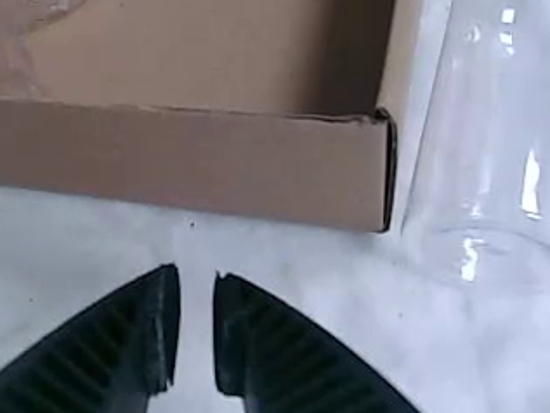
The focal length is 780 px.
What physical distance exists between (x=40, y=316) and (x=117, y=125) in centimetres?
6.3

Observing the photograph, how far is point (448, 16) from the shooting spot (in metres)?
0.244

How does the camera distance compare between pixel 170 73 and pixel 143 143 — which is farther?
pixel 170 73

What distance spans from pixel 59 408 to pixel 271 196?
0.109 metres

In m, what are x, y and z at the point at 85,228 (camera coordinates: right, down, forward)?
(-0.054, 0.006, 0.221)

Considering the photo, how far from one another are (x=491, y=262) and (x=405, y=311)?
2.6cm

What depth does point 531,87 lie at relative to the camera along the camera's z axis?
23.1cm

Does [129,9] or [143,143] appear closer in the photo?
[143,143]

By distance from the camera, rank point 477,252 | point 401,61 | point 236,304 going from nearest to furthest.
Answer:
1. point 236,304
2. point 401,61
3. point 477,252

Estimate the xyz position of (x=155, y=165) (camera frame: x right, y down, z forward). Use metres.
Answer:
(-0.030, -0.010, 0.196)

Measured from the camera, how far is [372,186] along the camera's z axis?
7.37 inches

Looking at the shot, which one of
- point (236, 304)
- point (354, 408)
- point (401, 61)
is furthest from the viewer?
point (401, 61)

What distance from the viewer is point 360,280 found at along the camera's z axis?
20.9 centimetres

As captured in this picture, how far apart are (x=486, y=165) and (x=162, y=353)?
12.4 centimetres

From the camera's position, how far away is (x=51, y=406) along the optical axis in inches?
3.94

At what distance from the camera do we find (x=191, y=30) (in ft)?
0.842

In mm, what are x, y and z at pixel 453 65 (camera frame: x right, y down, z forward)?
(52, -42, 233)

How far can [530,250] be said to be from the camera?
20.9 centimetres

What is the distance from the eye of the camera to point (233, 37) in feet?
0.833

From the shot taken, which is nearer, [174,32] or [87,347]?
[87,347]

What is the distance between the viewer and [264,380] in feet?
0.371

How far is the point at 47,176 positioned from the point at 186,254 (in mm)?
45

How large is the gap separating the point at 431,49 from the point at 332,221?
0.237ft
